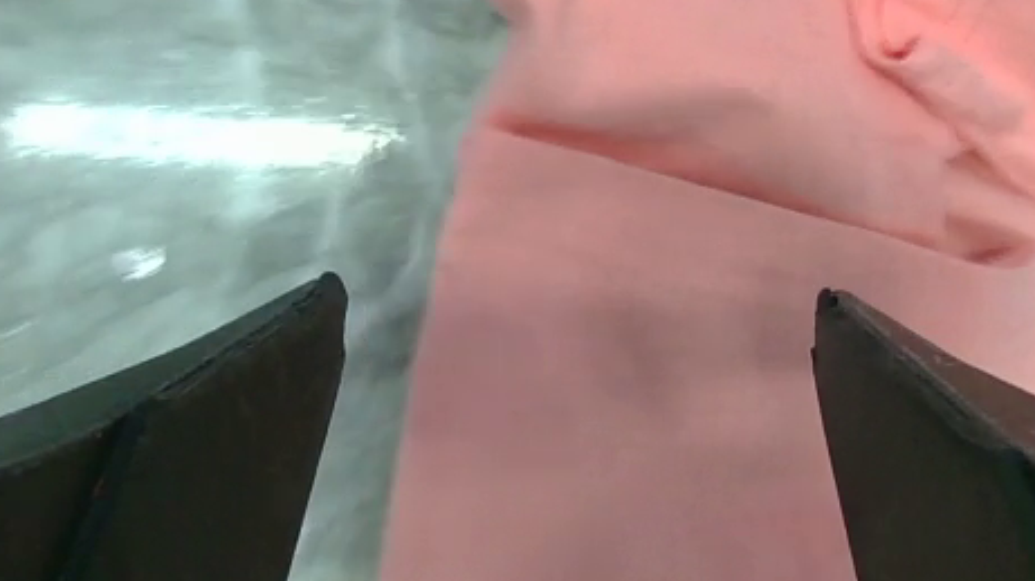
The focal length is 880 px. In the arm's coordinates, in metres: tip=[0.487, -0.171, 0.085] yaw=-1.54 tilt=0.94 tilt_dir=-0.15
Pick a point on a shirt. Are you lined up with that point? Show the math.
Shirt: at (795, 106)
Going straight down, the gripper lands at: (529, 284)
Offset right in the image ≈ 0.061 m
Offset up in the image ≈ 0.043 m
Image right, in the arm's axes = (cos(yaw), sin(yaw)) = (cos(-1.54), sin(-1.54)) = (0.031, -1.000)
Image up, in the arm's axes = (-sin(yaw), cos(yaw)) = (1.000, 0.031)
Move = offset right × image right + offset up × image up = 0.061 × (0.031, -1.000) + 0.043 × (1.000, 0.031) = (0.045, -0.060) m
Target = tip + move = (0.487, -0.171) + (0.045, -0.060) = (0.532, -0.231) m
Length of the move = √(0.045² + (-0.060)²) = 0.075 m
Lined up (within 0.02 m)? 0.075 ≥ 0.02, so no
